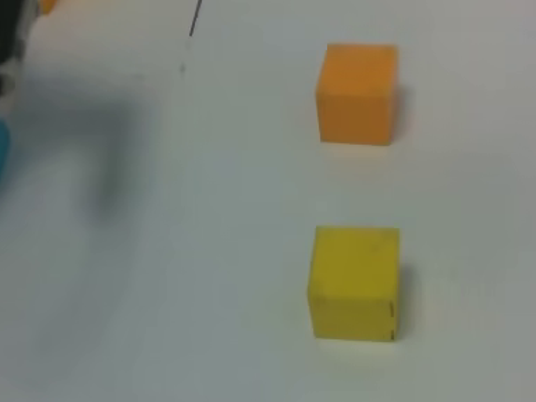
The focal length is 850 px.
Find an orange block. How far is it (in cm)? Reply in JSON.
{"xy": [359, 74], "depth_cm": 46.0}
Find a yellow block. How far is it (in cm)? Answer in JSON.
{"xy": [354, 276], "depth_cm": 38.1}
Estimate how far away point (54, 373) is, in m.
0.412
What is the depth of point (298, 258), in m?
0.442
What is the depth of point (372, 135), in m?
0.477
